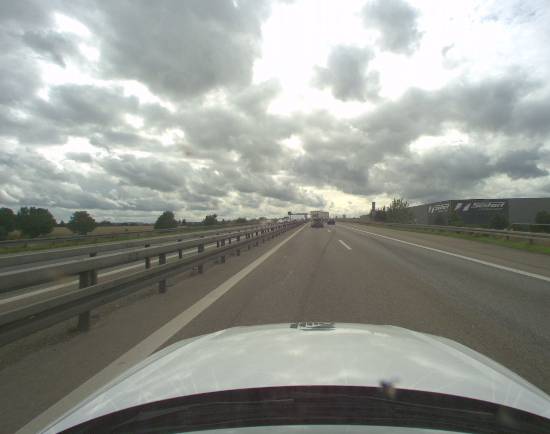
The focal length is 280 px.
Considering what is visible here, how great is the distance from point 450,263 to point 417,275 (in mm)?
2392

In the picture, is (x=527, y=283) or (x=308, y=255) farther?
(x=308, y=255)

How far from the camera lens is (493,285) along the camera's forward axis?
17.6 feet

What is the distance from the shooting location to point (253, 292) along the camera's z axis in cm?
582

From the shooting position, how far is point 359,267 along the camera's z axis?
8016 millimetres

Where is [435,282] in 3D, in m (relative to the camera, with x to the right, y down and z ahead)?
(3.68, 1.47, 5.90)

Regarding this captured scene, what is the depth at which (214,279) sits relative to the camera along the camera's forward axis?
723 cm

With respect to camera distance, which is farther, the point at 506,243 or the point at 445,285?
the point at 506,243

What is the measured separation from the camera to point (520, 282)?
220 inches

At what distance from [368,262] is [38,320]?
26.3 feet

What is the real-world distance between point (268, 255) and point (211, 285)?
514cm

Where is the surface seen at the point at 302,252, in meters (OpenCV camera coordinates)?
(1.25, 1.57, 12.24)

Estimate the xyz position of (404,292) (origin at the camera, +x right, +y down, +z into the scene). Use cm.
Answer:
(257, 148, 516)

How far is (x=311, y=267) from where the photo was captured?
27.3 ft

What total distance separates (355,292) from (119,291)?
4.00m

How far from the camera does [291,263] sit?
938cm

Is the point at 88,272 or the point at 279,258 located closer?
the point at 88,272

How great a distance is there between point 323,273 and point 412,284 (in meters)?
2.39

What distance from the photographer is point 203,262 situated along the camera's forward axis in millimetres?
7566

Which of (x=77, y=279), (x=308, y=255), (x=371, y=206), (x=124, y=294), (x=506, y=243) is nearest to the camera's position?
(x=77, y=279)

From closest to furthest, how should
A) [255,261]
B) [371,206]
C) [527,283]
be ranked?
[527,283], [255,261], [371,206]

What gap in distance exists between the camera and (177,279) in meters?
7.51

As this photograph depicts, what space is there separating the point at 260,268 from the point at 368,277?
341cm
